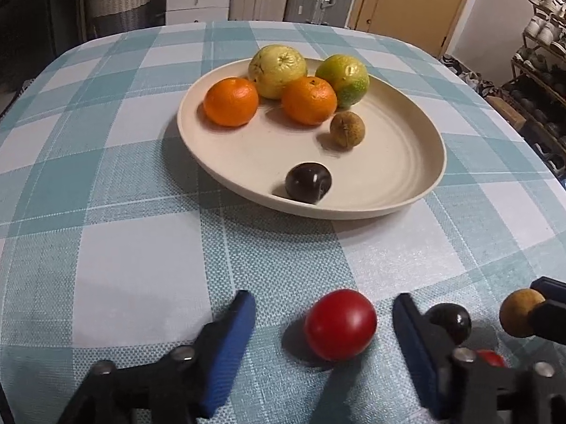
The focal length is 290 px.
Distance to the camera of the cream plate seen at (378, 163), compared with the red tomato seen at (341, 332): farther.
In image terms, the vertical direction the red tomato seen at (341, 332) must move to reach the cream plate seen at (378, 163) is up.
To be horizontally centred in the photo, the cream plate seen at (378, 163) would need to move left.
